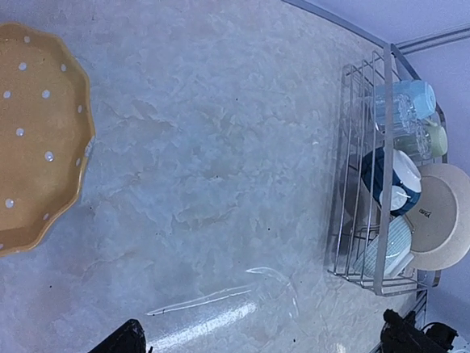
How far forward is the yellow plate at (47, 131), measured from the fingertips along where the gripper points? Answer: Looks like 12.5 centimeters.
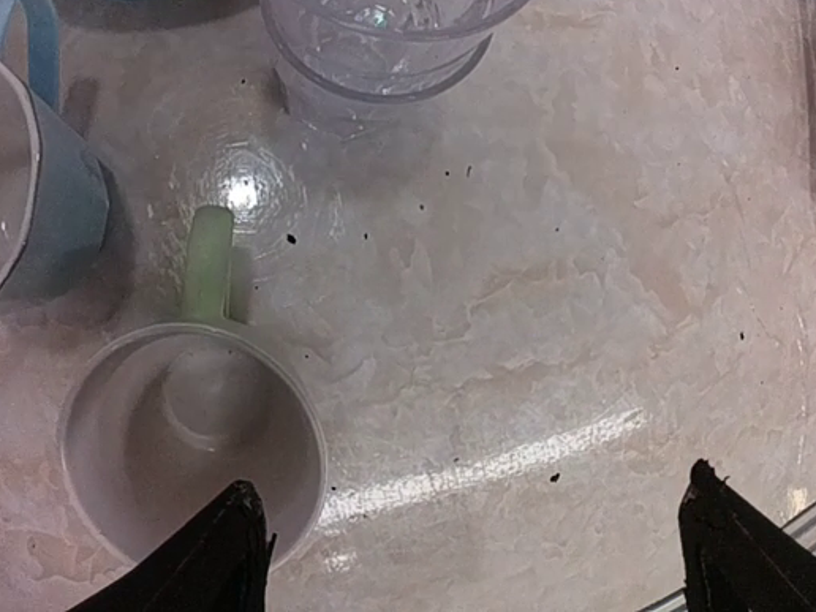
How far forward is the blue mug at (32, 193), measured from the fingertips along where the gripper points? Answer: Looks like 4.6 centimeters.
